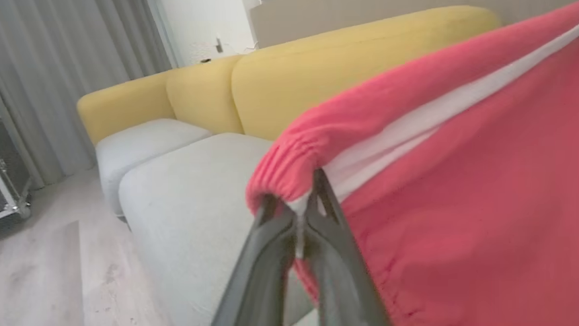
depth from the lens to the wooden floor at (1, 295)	138cm
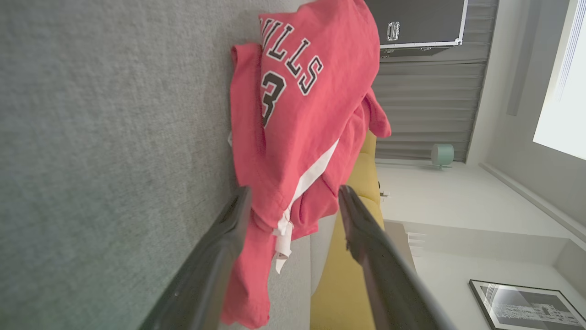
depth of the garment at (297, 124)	15cm
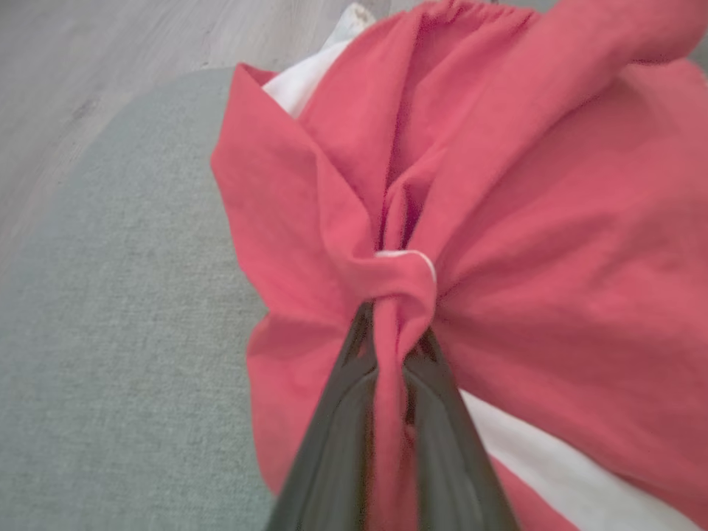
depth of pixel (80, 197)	20cm
